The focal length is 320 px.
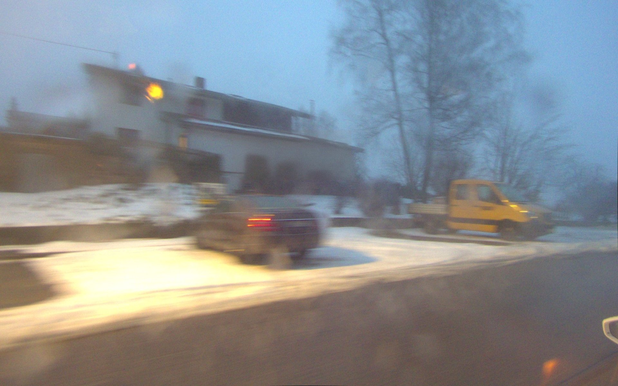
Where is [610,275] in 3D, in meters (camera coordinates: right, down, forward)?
(5.72, 1.48, 6.06)

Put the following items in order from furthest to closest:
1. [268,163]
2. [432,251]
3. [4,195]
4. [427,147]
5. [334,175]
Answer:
1. [334,175]
2. [427,147]
3. [268,163]
4. [4,195]
5. [432,251]

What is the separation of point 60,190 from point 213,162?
24.4 feet

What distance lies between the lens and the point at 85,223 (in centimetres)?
958

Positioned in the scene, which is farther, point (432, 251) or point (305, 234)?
point (432, 251)

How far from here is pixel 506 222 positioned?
37.7 feet

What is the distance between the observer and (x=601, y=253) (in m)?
8.61

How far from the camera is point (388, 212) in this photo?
57.4 ft

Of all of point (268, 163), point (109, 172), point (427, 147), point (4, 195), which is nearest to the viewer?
point (4, 195)

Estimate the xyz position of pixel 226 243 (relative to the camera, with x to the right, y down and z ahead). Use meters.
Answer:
(-1.88, 1.04, 7.01)

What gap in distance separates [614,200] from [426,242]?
56.2 feet

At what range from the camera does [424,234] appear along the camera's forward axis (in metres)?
12.9

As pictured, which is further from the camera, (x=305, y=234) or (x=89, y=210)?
(x=89, y=210)

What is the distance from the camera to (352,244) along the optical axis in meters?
9.37

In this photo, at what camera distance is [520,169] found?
19372 mm

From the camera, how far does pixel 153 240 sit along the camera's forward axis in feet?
30.7

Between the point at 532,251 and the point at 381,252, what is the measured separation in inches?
167

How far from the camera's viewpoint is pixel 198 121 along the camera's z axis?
65.2 feet

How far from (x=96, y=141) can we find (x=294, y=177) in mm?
10153

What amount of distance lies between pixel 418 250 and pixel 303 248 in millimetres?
3500

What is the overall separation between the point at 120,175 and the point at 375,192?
429 inches

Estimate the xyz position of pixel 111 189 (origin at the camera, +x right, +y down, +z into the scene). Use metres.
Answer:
(-7.73, -0.23, 12.26)

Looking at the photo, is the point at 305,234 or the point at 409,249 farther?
the point at 409,249
